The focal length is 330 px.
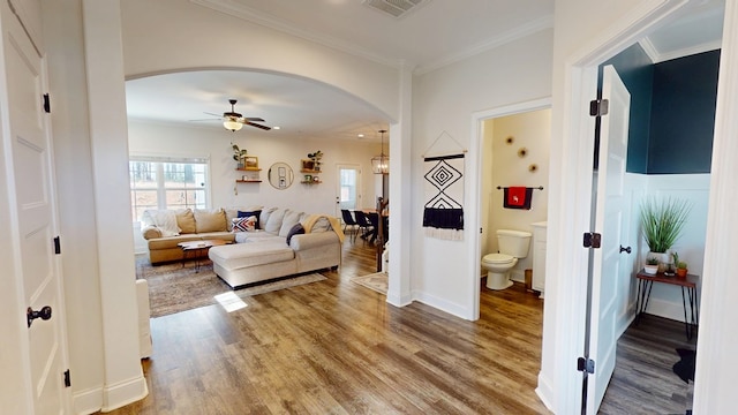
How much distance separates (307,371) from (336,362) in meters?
0.23

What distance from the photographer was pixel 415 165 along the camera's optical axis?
3.78 meters

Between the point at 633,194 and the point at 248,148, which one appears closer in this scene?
the point at 633,194

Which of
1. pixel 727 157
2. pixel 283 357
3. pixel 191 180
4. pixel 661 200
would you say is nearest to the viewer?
pixel 727 157

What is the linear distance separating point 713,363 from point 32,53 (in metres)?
2.76

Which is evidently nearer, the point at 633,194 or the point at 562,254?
the point at 562,254

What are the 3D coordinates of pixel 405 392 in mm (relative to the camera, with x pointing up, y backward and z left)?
(-1226, -2154, -241)

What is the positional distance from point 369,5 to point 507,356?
2.91m

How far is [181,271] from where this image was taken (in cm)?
511

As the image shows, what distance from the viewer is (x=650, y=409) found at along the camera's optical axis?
6.42 ft

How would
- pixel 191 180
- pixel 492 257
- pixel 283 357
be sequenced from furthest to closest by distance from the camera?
1. pixel 191 180
2. pixel 492 257
3. pixel 283 357

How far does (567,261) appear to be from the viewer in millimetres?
1829

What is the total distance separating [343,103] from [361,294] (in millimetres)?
2959

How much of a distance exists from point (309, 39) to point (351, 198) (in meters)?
6.77

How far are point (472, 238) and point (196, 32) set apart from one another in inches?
115

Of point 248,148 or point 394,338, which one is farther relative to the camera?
point 248,148

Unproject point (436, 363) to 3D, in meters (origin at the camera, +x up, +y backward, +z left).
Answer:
(-1.20, -2.50, -0.52)

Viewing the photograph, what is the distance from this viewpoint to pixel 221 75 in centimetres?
387

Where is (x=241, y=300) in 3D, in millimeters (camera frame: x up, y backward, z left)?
(-1102, -3861, 1513)

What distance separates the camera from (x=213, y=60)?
2400 mm

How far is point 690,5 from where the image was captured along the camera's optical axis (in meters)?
1.09

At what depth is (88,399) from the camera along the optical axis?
196 centimetres

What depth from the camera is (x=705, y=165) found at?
2.93 m
